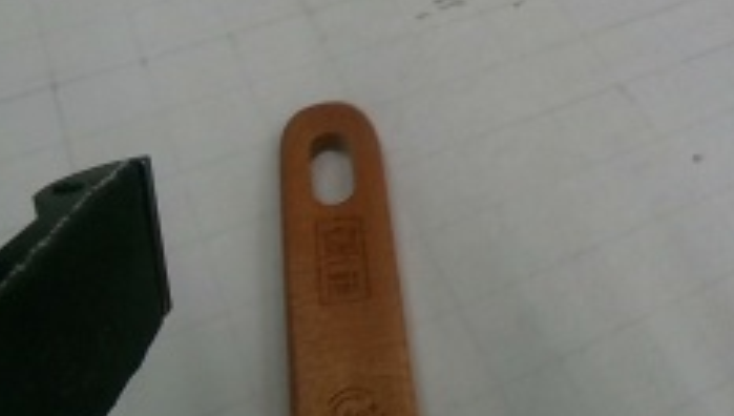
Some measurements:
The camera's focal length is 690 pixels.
**Question:** What distance is the point at (x=228, y=200) from the camera at, in centimeters? Leave out the unit.
**Answer:** 17

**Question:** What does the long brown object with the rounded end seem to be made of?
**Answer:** Wood

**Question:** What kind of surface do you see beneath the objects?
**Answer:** A whitish surface with faint grid lines

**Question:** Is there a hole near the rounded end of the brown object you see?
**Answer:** Yes, there is.

